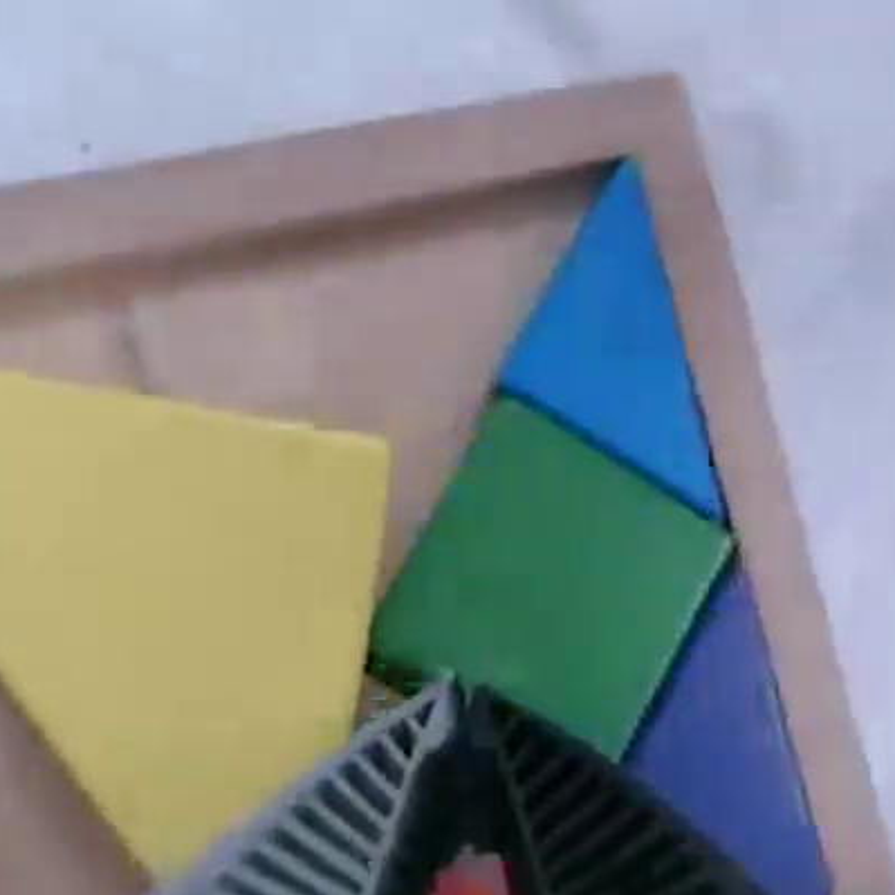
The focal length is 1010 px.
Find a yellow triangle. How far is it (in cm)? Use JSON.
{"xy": [153, 561], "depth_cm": 12.0}
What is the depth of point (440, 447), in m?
0.13
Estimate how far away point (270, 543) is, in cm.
12.2
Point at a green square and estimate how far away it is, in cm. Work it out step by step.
Position in the image: (557, 577)
Edge pixels: (432, 522), (675, 652)
Span in pixels = sqrt((675 - 432)^2 + (652 - 522)^2) = 276 px
Actual span ≈ 3.5 cm
Depth = focal length * actual span / span in pixels = 1010 * 3.5 / 276 = 12.8 cm
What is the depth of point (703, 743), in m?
0.13
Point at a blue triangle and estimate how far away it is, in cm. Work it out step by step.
Position in the image: (597, 360)
Edge pixels: (502, 382), (682, 338)
Span in pixels = sqrt((682 - 502)^2 + (382 - 338)^2) = 185 px
Actual span ≈ 2.4 cm
Depth = focal length * actual span / span in pixels = 1010 * 2.4 / 185 = 13.1 cm
